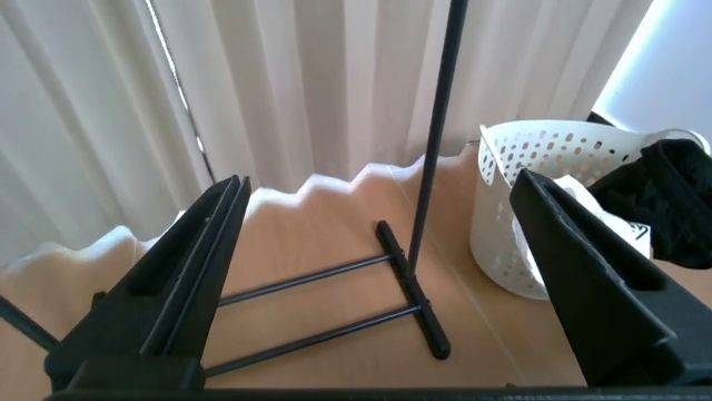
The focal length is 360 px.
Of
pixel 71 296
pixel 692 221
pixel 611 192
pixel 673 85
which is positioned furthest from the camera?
pixel 673 85

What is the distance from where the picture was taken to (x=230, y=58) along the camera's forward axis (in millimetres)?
835

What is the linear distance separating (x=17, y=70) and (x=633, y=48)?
1688 mm

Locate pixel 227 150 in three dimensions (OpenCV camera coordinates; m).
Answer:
(-0.333, -0.127, 0.968)

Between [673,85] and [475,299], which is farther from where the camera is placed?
[673,85]

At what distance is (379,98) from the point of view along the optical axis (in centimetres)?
108.7

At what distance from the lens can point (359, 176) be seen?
1260 millimetres

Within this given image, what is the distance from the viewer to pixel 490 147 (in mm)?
796

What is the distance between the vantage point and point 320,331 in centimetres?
87.9

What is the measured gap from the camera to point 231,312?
0.910 metres

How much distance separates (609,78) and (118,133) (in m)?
1.545

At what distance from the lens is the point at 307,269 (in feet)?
3.291

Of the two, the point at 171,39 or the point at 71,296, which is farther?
the point at 71,296

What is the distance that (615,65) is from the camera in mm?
1261

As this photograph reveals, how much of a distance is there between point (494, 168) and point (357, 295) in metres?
0.458

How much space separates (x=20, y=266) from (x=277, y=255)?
699 millimetres

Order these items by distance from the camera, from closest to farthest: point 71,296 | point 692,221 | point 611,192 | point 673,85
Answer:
point 692,221, point 611,192, point 71,296, point 673,85

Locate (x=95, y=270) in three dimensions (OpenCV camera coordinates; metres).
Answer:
(-0.706, 0.195, 0.994)

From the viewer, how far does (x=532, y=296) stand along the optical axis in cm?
92.2

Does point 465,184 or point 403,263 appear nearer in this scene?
point 403,263

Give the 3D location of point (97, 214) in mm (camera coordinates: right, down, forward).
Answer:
(-698, 43, 992)

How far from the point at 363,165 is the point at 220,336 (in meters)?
0.659

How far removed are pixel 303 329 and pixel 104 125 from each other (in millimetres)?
649
